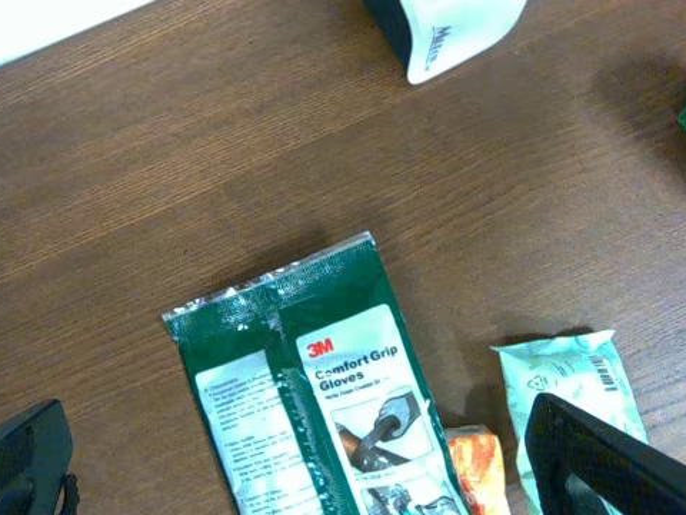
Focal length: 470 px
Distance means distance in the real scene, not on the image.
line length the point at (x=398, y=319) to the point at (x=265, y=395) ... 9.1 centimetres.
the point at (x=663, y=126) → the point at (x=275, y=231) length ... 28.5 centimetres.
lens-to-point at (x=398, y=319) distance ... 27.7 centimetres.
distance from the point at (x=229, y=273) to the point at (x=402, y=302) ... 11.6 centimetres.
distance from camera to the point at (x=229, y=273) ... 30.5 centimetres.
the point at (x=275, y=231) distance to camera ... 31.2 centimetres.
